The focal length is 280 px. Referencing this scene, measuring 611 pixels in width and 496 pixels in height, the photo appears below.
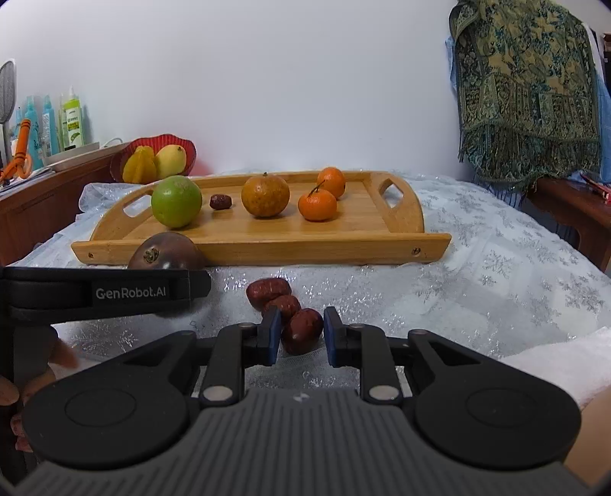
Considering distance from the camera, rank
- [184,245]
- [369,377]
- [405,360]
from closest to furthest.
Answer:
[369,377], [405,360], [184,245]

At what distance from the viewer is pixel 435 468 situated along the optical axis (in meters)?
0.033

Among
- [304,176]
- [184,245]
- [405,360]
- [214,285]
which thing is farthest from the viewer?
[304,176]

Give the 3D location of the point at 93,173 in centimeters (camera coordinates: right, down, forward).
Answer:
(-48.3, -16.4, 51.1)

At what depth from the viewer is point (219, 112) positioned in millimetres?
685

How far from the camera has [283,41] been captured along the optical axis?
59.7 centimetres

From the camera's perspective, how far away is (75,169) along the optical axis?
1.473 ft

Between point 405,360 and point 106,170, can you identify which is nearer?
point 405,360

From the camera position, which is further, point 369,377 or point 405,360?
point 405,360

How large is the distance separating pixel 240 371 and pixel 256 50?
2.526 feet

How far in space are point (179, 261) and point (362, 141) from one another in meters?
0.645

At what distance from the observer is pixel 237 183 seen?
1.505 ft

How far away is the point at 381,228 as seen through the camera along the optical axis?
0.279m

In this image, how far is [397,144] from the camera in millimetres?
707

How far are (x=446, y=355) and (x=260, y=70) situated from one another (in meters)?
0.756

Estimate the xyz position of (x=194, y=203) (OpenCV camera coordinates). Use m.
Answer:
(-0.119, -0.044, 0.295)

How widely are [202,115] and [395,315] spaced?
0.729 meters

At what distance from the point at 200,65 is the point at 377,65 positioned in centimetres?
47.2

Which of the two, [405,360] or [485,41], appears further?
[485,41]

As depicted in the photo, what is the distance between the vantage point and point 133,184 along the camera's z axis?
1.581ft

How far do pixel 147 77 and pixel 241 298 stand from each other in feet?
2.579

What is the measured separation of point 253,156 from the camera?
2.422ft

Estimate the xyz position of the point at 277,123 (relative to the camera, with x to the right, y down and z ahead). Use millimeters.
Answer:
(-68, -315, 698)
